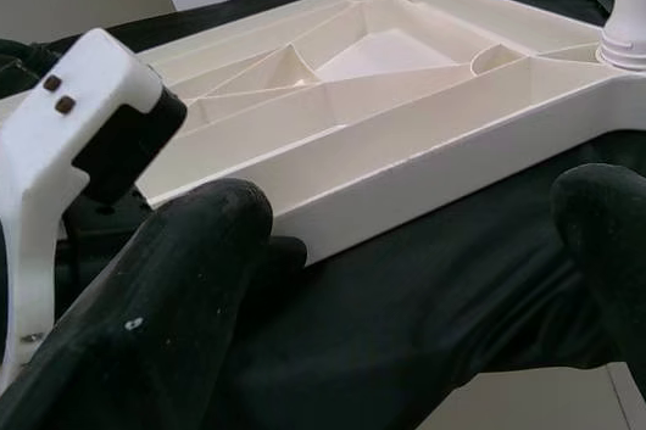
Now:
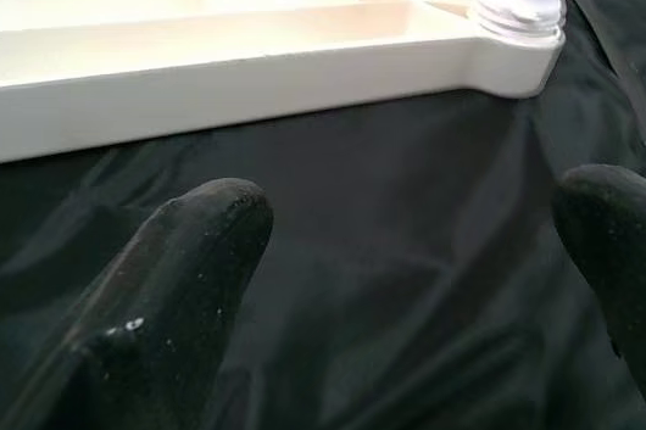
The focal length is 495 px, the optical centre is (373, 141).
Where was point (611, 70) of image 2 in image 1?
hidden
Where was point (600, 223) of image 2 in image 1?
on the gripper
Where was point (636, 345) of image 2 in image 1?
on the gripper
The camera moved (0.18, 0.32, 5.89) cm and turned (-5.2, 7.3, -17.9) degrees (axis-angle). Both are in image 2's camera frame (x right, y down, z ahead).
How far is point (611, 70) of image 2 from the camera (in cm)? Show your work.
In image 1: hidden, so can't triangulate
Depth by eye: about 32.3 cm
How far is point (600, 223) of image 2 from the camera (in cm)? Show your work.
In image 1: it moves with the camera, so can't triangulate
Depth by eye: about 8.6 cm
